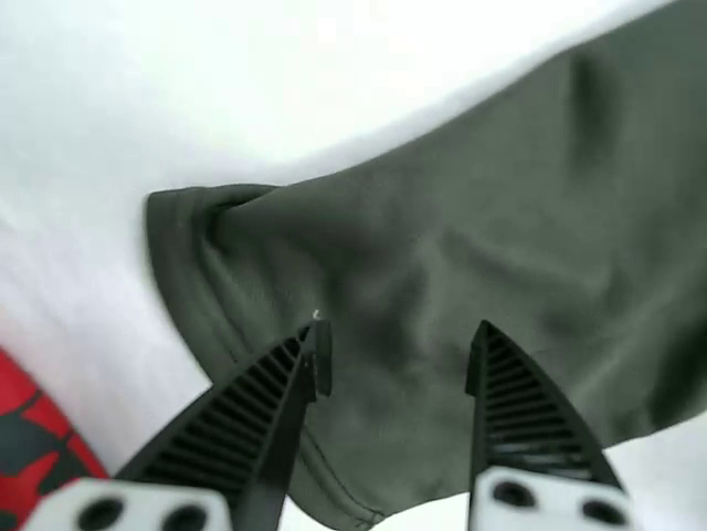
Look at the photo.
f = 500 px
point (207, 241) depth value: 0.16 m
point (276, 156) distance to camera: 0.15 m
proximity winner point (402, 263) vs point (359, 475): point (402, 263)
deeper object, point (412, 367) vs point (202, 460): point (412, 367)
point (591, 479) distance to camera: 0.08 m
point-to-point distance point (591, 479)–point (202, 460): 0.06 m
